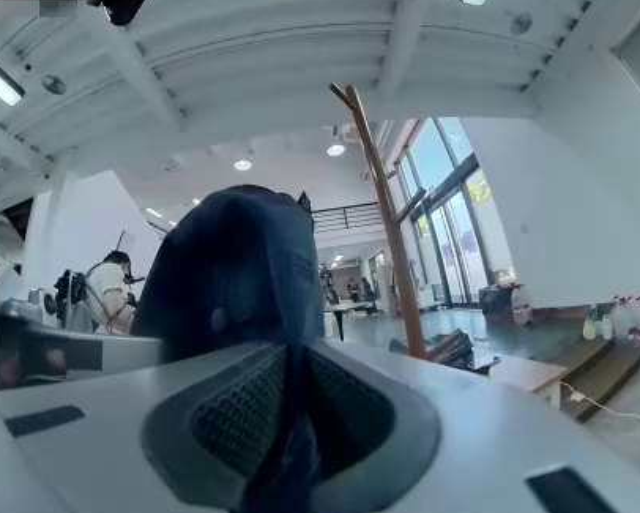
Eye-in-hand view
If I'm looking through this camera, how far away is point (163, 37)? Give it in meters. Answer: The range from the camera to point (163, 37) is 1.040 meters.
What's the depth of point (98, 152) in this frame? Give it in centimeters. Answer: Looking through the camera, point (98, 152) is about 179.1 centimeters away.
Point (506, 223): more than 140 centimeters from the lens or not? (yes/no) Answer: Yes
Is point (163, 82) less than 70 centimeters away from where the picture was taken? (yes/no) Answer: No
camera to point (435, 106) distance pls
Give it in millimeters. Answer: The range from the camera to point (435, 106) is 1956 millimeters.
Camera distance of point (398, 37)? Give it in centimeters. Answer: The z-distance from the camera to point (398, 37) is 129.0 centimeters.
